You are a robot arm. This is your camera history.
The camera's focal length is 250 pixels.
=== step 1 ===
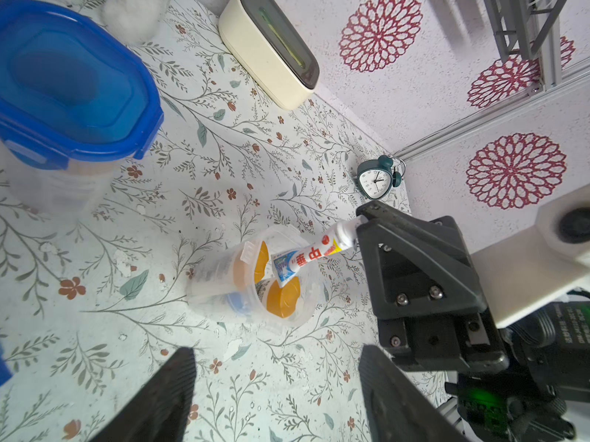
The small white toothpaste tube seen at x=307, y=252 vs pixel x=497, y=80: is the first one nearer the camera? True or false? true
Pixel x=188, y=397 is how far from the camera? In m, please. Maybe 0.081 metres.
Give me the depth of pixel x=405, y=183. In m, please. I'd estimate 0.934 metres.
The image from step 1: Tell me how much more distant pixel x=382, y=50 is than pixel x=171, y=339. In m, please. The gap is 0.324 metres.
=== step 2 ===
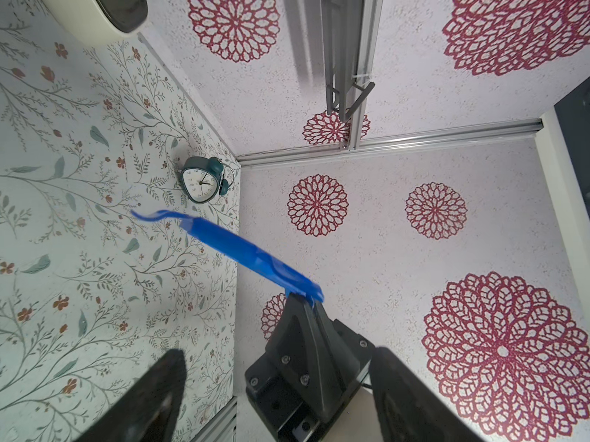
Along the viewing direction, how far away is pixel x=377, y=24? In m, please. Approximately 0.442 metres.
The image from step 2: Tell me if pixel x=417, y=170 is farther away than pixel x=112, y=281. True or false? true
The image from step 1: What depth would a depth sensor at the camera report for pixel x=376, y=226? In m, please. I'd say 0.135 metres.
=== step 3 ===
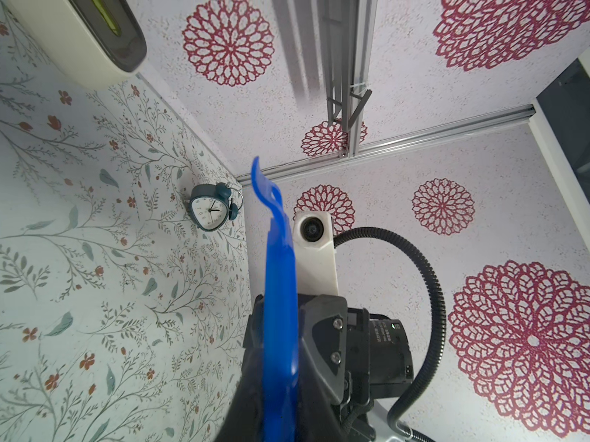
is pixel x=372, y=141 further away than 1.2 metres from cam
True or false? false
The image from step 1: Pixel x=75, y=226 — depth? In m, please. The camera is 0.221 metres from pixel x=75, y=226.
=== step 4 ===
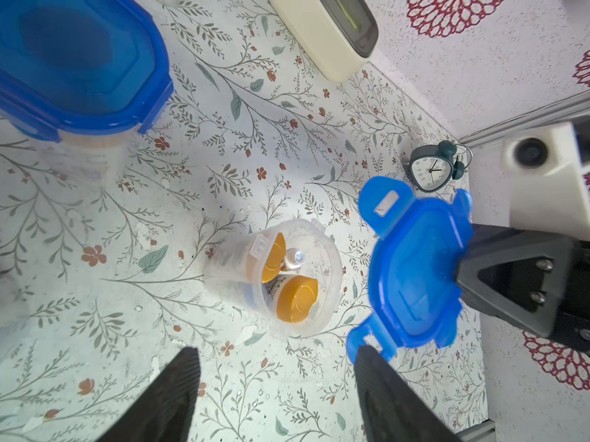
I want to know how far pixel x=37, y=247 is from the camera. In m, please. Close to 0.195 metres.
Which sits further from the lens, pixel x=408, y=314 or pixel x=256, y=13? I'd go with pixel x=256, y=13.
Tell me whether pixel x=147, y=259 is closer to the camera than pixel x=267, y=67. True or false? true
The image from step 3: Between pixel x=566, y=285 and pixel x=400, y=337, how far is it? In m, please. Best guess: 0.844 metres.
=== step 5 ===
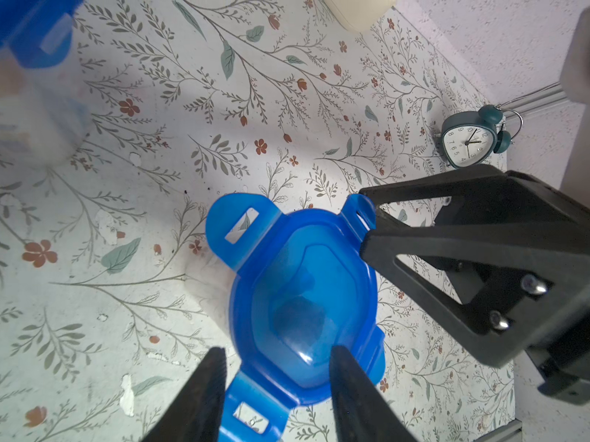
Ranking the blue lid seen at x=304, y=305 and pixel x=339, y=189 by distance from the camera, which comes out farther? Pixel x=339, y=189 is further.
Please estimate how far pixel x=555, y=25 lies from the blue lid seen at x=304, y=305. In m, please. 0.753 metres or so.
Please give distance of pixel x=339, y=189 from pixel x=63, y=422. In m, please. About 0.322 metres apart.
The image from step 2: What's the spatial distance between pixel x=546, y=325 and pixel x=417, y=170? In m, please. Approximately 0.523 metres.
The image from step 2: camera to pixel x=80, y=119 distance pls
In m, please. Maybe 0.305 metres.
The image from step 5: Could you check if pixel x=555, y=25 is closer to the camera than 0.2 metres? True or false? false
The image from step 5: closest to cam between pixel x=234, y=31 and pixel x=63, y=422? Pixel x=63, y=422, it seems.
